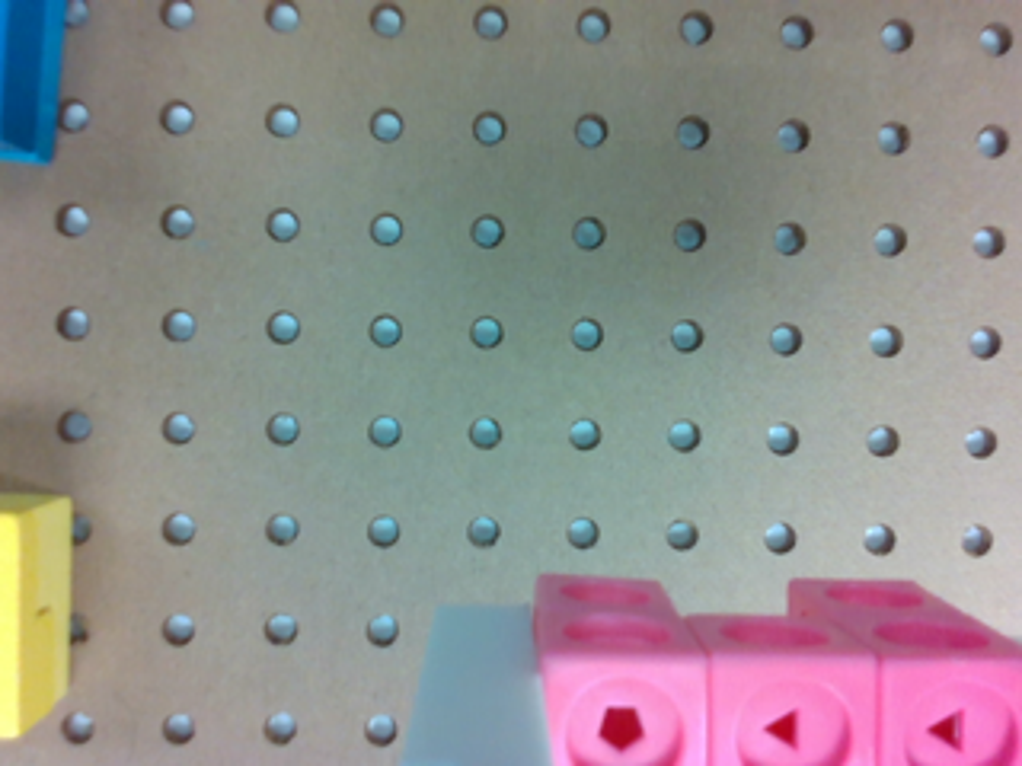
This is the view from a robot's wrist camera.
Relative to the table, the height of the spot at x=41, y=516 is 0.7 in.
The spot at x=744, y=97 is 0.0 in above the table.
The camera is 9.7 in above the table.
